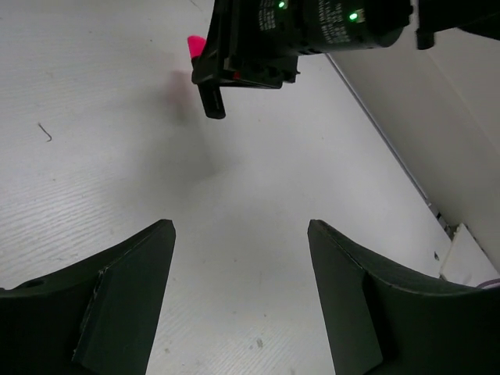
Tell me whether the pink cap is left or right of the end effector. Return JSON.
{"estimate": "left"}
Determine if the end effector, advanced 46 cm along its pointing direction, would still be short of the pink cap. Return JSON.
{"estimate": false}
